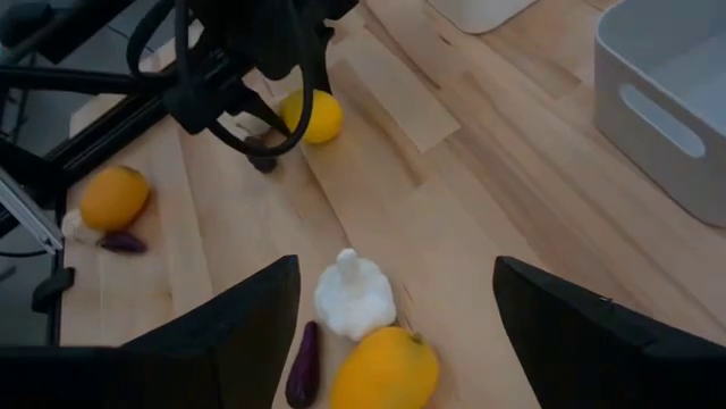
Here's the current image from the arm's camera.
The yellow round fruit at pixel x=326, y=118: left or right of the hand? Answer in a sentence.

To grasp the yellow round fruit at pixel x=326, y=118, the jaws have to slide left.

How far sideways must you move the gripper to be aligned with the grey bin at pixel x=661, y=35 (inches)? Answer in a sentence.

In the left-right direction, the grey bin at pixel x=661, y=35 is displaced from the claw by 7.4 inches to the right.

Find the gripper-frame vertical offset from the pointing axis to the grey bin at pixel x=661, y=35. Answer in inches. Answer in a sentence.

The up/down move of the end effector in its own frame that lines it up with the grey bin at pixel x=661, y=35 is 3.0 inches up.

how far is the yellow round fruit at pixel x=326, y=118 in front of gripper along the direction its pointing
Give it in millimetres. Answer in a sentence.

In the gripper's forward direction, the gap from the tips to the yellow round fruit at pixel x=326, y=118 measures 260 millimetres.

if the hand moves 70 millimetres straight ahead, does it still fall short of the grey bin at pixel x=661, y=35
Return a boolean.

true

